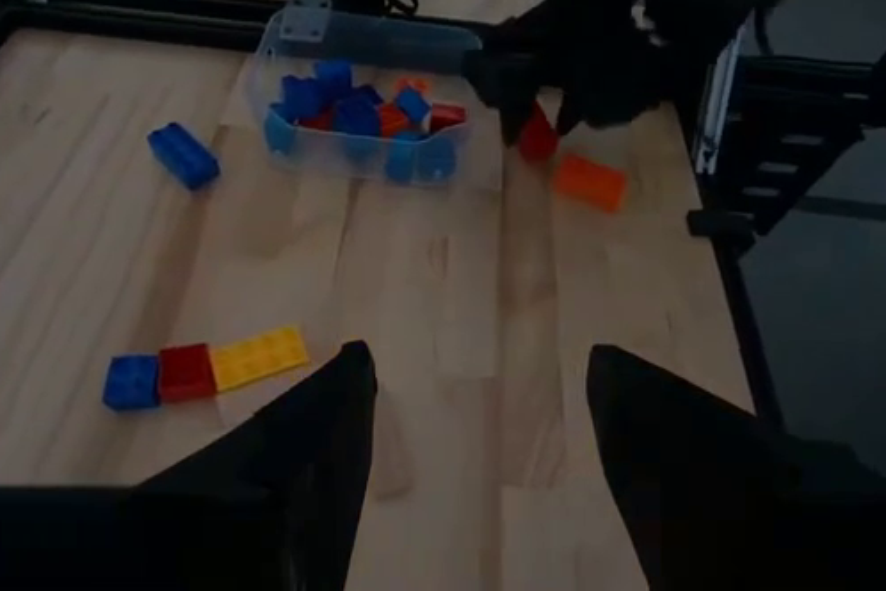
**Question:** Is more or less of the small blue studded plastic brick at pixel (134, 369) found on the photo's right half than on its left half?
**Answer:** less

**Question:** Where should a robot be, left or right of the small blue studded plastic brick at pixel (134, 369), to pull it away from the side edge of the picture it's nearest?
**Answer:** right

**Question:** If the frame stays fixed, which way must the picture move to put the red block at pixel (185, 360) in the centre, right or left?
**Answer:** right

